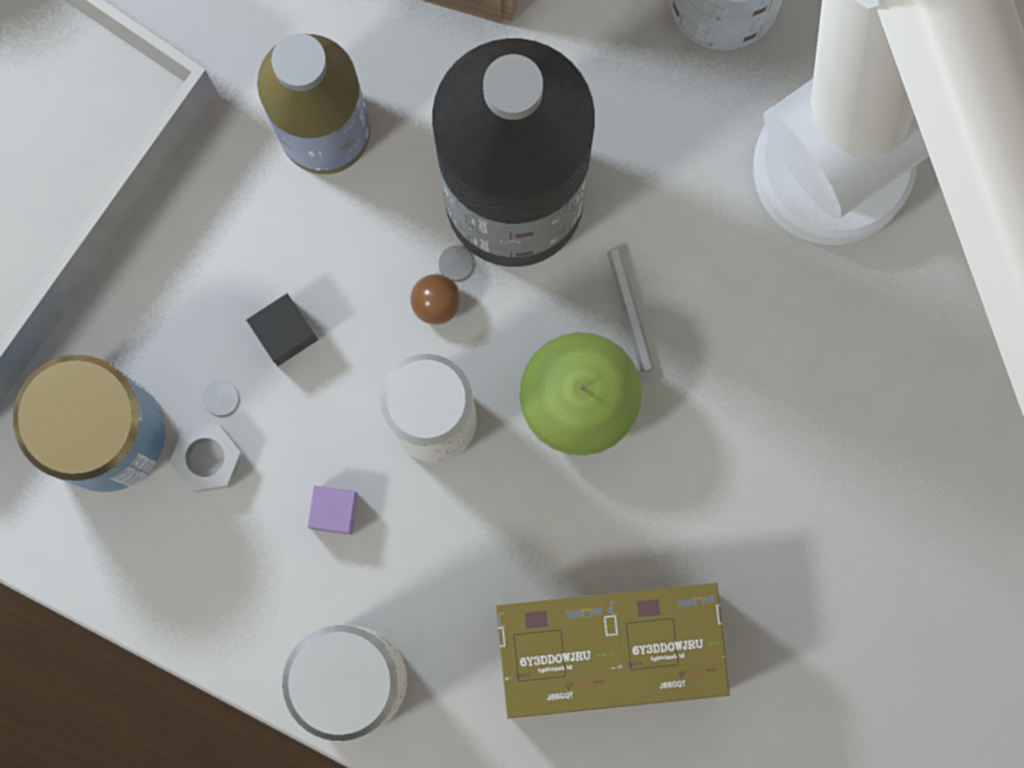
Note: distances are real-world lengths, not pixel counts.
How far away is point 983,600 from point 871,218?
0.812ft

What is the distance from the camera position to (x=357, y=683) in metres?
1.359

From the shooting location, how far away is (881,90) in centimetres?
124.6

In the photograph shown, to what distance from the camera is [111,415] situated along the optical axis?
54.68 inches

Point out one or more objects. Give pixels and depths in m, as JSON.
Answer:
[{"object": "coin", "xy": [456, 263], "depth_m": 1.507}, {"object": "bottle", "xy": [314, 103], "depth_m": 1.368}]

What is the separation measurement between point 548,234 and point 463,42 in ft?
0.576

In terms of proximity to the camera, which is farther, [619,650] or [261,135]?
[261,135]

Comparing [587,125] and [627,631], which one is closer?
[587,125]

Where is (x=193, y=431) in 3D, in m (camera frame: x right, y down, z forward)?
(-0.197, 0.029, 1.478)

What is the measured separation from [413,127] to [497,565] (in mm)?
283

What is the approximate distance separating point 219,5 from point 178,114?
0.104 m

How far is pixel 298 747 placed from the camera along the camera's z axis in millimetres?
2154

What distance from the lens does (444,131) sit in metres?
1.270

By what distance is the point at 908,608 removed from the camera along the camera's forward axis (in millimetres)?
1484

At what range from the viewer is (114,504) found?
1493 millimetres

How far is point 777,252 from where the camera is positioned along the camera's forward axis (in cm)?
150.9

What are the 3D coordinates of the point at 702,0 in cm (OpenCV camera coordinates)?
(11.4, -22.9, 142.7)

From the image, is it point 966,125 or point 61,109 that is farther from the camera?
point 61,109
